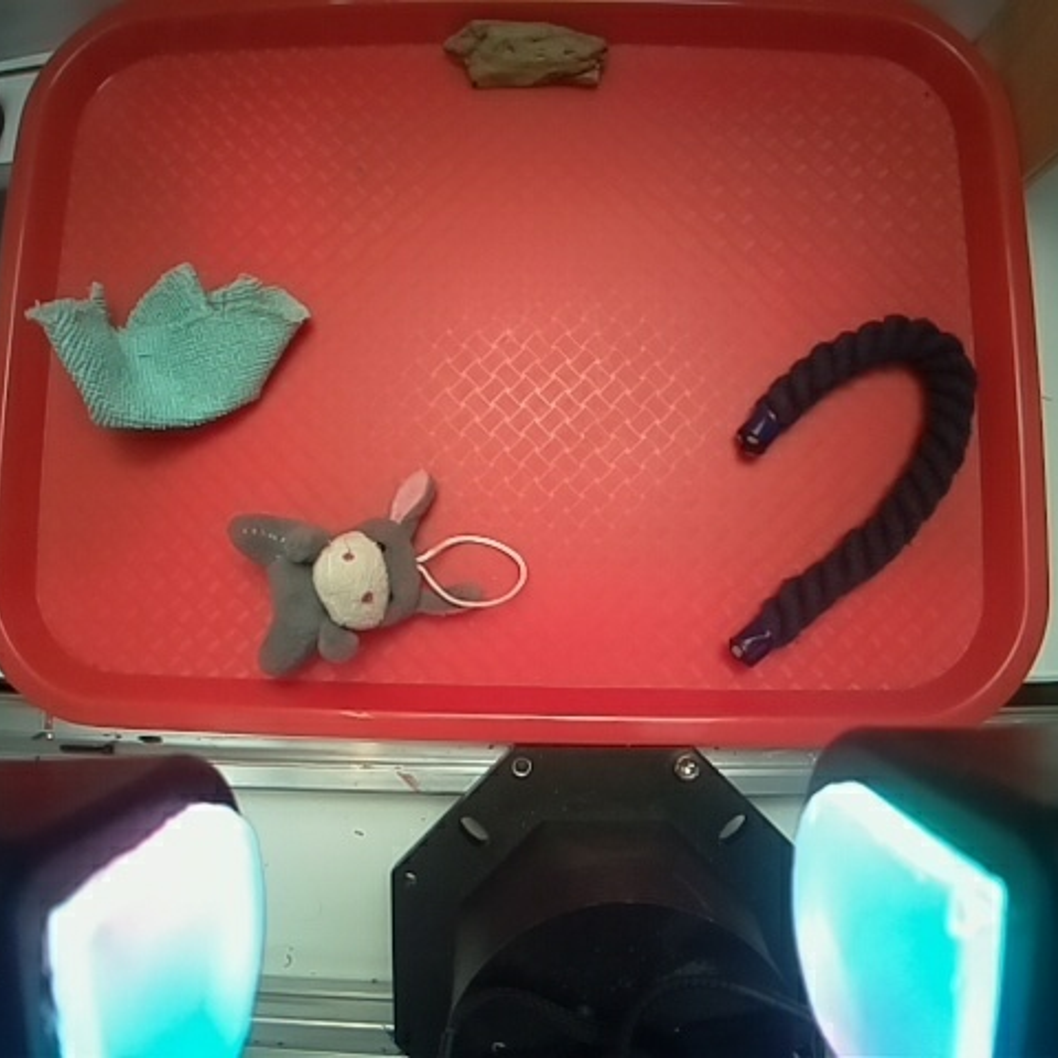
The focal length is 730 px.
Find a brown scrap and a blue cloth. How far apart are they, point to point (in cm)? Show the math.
Brown scrap: pixel (523, 56), depth ≈ 29.7 cm
Blue cloth: pixel (168, 349), depth ≈ 28.0 cm
Gap in the image plane ≈ 19.0 cm
Depth gap = 29.7 − 28.0 = 1.7 cm
Total distance = √(gap in the image plane² + depth gap²) = √(19.0² + 1.7²) = 19.1 cm
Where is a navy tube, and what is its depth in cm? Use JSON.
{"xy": [946, 422], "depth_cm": 28.2}
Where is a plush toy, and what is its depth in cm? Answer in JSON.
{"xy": [342, 580], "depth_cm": 24.9}
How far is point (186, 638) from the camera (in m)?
0.290
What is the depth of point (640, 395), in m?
0.292
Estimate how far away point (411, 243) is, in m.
0.300
